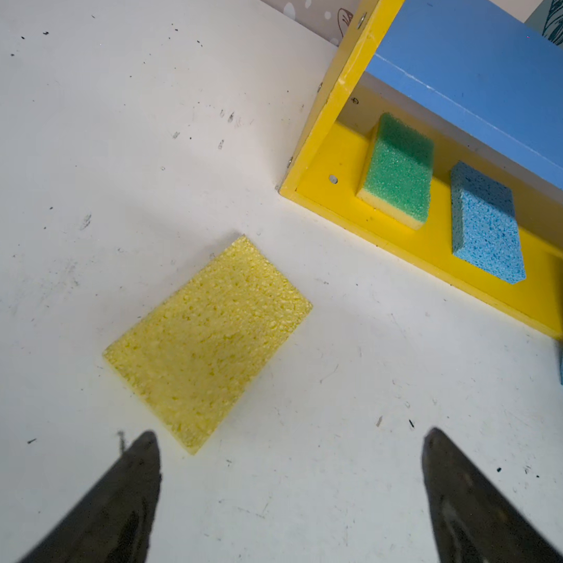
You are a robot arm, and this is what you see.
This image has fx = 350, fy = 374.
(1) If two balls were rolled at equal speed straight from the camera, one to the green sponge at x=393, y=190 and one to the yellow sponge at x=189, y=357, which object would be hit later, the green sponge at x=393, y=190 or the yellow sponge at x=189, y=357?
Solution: The green sponge
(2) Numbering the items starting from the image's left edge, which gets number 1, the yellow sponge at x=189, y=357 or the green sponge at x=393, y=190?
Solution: The yellow sponge
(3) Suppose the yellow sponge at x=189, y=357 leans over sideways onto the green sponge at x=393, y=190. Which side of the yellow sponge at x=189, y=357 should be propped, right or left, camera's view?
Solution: Right
